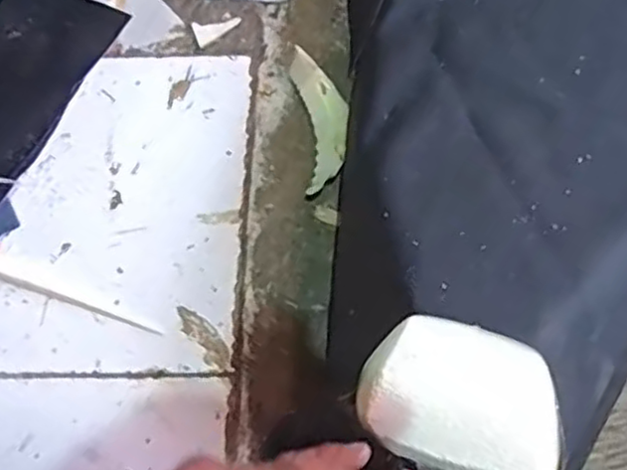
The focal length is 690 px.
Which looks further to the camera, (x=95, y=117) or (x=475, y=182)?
(x=95, y=117)

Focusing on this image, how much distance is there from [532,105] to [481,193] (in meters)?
0.090

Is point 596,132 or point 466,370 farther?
point 596,132

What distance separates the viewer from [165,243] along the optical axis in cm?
61.3

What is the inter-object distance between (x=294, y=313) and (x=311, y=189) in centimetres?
10.8

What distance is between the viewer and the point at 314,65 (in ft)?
2.091

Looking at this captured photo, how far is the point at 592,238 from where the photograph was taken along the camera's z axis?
1.462ft

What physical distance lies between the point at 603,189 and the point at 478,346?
150 mm

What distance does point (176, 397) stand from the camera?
579 mm

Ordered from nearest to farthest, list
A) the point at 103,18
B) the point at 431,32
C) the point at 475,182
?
1. the point at 475,182
2. the point at 431,32
3. the point at 103,18

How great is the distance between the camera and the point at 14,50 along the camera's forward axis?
670 millimetres

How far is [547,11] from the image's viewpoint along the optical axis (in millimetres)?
526

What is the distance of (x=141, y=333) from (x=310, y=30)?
326 millimetres

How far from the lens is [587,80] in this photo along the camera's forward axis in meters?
0.502

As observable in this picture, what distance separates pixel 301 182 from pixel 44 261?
0.229 m

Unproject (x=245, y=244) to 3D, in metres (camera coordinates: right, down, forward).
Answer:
(-0.058, 0.008, 0.614)

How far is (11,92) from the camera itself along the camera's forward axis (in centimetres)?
65.6

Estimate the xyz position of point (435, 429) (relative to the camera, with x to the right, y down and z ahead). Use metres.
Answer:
(0.078, 0.122, 0.441)

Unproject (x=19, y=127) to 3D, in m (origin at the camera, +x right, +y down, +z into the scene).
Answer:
(-0.264, -0.098, 0.644)

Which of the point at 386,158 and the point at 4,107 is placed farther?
the point at 4,107

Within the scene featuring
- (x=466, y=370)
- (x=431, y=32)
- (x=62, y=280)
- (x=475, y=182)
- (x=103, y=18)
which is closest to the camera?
(x=466, y=370)

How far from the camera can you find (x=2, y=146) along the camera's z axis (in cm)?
63.7

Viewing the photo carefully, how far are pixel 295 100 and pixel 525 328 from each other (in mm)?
335
